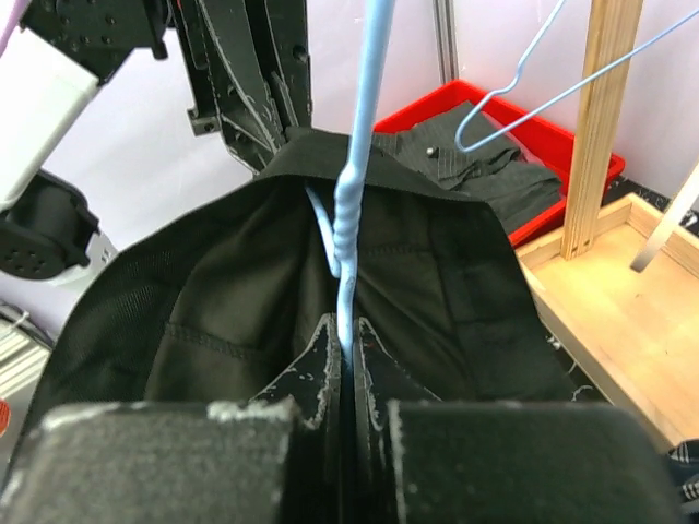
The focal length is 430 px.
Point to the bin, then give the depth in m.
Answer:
(555, 145), 0.786 m

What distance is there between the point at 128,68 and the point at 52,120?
16.01 inches

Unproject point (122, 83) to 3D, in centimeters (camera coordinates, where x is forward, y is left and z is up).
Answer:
(66.9, 36.5, 29.0)

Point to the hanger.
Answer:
(356, 165)

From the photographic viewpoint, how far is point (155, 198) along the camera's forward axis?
806 mm

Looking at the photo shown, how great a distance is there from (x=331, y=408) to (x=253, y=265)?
132 mm

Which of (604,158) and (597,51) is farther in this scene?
(604,158)

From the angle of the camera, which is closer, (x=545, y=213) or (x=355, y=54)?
(x=545, y=213)

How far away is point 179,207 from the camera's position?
0.843m

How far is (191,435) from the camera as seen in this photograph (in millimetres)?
32

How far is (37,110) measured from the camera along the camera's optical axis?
0.318 m

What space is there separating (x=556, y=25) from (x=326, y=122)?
0.453 metres

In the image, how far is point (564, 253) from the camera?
677mm

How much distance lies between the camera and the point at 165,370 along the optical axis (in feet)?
0.602

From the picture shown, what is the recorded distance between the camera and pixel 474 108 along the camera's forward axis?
911 mm

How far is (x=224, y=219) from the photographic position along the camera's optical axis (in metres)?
0.185

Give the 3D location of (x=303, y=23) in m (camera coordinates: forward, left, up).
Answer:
(0.219, 0.026, 0.125)

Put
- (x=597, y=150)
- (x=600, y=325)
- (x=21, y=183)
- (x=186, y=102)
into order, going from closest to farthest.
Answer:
(x=21, y=183) → (x=597, y=150) → (x=600, y=325) → (x=186, y=102)

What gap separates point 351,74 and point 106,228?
0.562m
